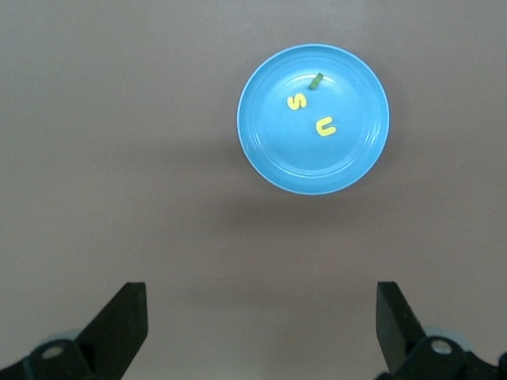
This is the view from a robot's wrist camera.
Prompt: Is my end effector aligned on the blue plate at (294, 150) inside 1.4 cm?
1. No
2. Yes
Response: 1

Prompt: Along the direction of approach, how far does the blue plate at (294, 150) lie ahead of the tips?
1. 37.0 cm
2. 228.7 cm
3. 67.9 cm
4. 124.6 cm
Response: 1

